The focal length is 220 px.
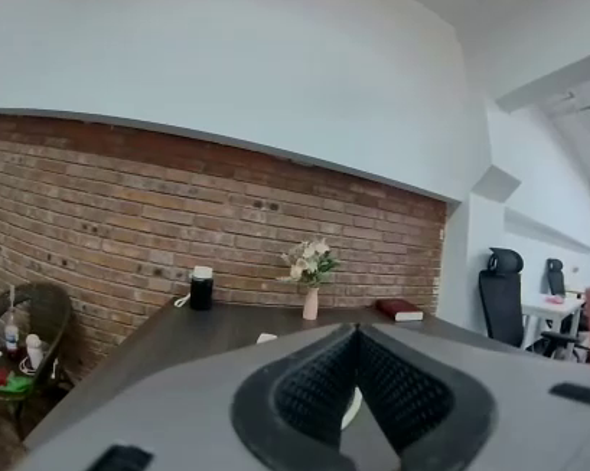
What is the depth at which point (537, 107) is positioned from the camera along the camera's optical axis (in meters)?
1.304

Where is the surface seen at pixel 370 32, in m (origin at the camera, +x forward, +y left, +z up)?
(0.918, -0.374, 1.213)

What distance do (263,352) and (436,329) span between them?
96.4cm

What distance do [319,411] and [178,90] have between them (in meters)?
1.093

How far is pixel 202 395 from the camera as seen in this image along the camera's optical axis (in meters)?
0.058

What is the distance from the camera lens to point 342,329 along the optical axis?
103 millimetres

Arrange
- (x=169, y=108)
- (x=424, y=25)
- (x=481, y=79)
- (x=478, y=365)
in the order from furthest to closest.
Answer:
(x=424, y=25)
(x=481, y=79)
(x=169, y=108)
(x=478, y=365)

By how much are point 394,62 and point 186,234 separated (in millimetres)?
1428

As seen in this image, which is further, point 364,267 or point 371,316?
point 364,267

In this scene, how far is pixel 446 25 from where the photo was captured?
3.402ft

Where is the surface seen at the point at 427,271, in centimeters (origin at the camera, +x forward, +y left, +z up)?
(115.2, -79.1, -23.8)

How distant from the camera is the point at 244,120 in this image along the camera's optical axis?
0.832 m

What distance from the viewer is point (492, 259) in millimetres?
986

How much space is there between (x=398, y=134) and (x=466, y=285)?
3.112 ft

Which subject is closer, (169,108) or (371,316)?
(169,108)

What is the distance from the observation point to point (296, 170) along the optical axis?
1011mm

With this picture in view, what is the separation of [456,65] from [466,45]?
11.79 inches

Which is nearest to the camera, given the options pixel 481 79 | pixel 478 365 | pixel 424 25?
pixel 478 365

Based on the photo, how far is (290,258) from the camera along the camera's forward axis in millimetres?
838

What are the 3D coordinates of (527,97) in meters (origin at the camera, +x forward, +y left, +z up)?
(0.680, -1.376, 0.855)

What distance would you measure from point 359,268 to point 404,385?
1.053m

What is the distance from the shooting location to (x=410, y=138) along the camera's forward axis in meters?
0.964

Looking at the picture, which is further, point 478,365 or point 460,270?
point 460,270
